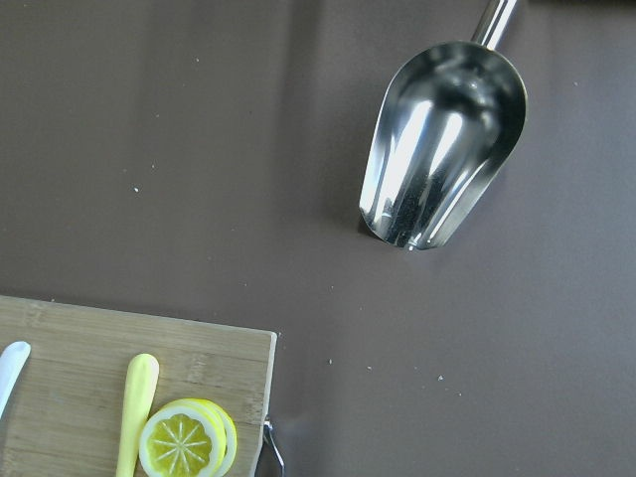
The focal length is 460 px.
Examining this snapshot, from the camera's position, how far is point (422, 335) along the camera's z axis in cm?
34.0

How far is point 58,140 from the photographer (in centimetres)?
38.5

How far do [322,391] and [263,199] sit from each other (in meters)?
0.153

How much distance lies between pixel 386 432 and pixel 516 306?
0.132 m

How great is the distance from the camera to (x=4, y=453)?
13.34 inches

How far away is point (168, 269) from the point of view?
36.3cm

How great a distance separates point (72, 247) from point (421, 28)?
333mm

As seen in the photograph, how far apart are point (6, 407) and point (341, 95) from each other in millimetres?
350

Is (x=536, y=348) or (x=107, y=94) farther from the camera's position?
(x=107, y=94)

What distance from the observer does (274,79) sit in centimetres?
37.4

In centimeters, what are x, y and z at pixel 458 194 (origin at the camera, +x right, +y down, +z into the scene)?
(9.9, -3.0, 32.7)

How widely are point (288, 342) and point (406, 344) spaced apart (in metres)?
0.088

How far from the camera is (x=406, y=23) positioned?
37.0cm

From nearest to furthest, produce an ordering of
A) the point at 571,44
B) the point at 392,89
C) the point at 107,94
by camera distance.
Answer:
the point at 392,89 < the point at 571,44 < the point at 107,94

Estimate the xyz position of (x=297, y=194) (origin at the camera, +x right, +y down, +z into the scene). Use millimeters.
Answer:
(-17, -34, 361)

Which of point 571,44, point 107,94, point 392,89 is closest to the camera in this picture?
point 392,89

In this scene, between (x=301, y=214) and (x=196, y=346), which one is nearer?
(x=196, y=346)

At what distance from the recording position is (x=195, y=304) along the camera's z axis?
0.358 m

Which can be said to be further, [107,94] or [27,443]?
[107,94]

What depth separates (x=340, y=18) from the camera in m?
0.375

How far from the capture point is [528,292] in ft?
1.106

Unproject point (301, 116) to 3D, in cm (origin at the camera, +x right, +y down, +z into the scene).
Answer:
(-1.4, -9.7, 36.9)

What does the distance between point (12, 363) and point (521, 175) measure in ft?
1.319
